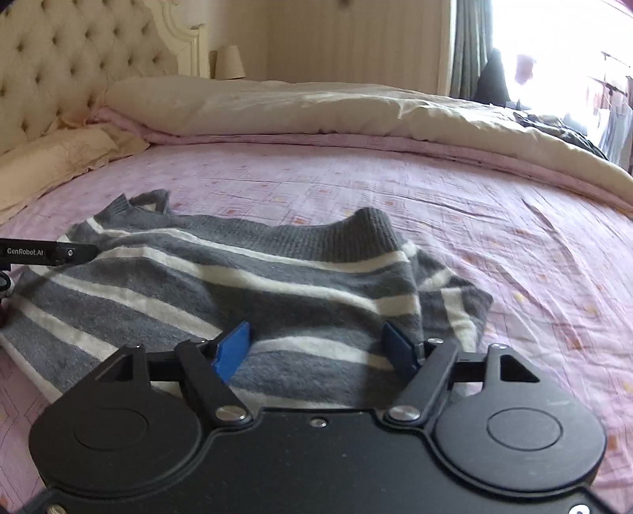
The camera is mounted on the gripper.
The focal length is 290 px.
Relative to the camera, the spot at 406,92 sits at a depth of 40.8 inches.
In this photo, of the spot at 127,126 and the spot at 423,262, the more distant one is the spot at 127,126.
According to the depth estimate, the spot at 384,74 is 69.4 inches from the camera.
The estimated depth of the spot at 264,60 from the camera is 82.0 inches.
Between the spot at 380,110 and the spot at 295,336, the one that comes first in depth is the spot at 295,336.
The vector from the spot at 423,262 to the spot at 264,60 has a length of 101.3 inches.
